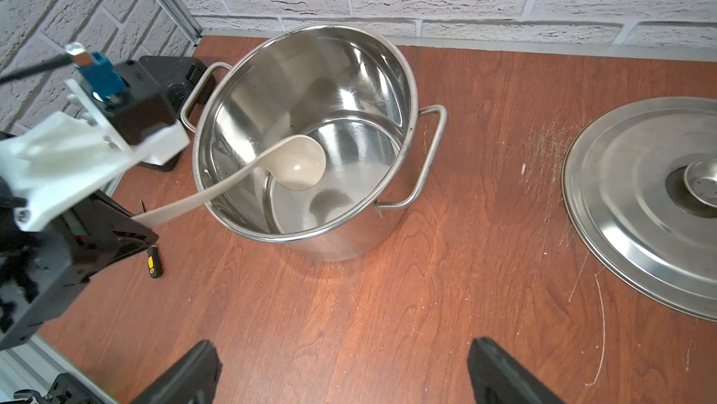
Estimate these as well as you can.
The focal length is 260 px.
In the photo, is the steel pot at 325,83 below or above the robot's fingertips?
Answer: Above
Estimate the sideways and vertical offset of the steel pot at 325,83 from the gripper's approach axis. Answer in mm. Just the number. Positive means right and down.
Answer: -35, -62
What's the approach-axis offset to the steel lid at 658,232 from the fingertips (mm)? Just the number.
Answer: 197
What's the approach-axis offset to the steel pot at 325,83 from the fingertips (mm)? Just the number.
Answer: 379
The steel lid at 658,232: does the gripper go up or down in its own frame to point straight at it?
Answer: down
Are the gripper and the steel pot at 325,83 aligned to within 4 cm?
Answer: No
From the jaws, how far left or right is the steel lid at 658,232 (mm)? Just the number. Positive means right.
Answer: 355
